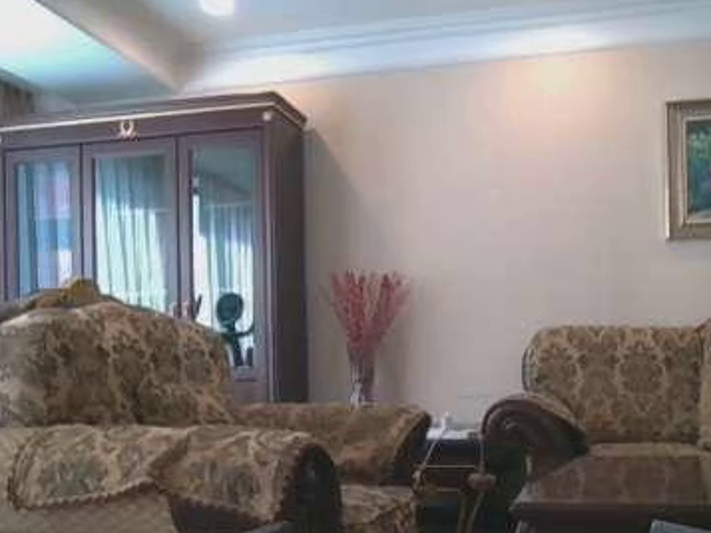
how far apart the spot at pixel <251, 48> and the spot at pixel <118, 364>
A: 1.64 meters
B: 4.29 meters
C: 2.66 meters
D: 6.94 meters
C: 2.66 meters
Is the spot at pixel <0, 54> or is the spot at pixel <624, 396> the farther one from the camera?
A: the spot at pixel <624, 396>
B: the spot at pixel <0, 54>
B: the spot at pixel <0, 54>
How much farther off is the spot at pixel <4, 239> than the spot at pixel <118, 364>?
A: 0.63 meters
B: 3.93 meters
C: 2.14 meters
D: 1.16 meters
C: 2.14 meters
